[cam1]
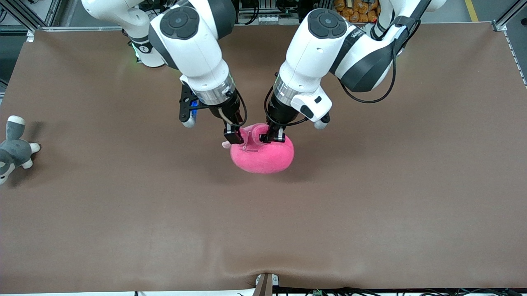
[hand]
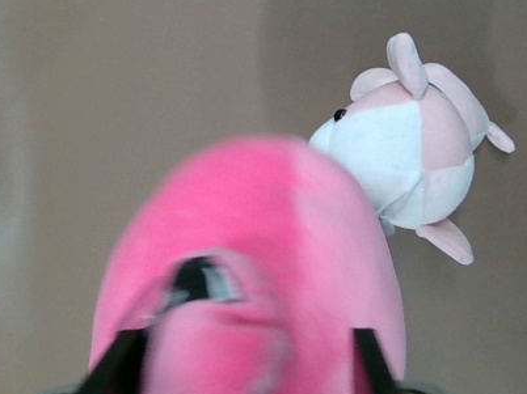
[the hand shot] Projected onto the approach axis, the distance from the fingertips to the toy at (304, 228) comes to 3.2 cm.
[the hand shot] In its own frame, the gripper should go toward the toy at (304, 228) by 2.0 cm right and 3.2 cm up.
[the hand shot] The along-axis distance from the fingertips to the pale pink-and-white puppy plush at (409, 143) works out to 17.1 cm.
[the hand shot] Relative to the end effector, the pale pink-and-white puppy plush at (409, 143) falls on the right.
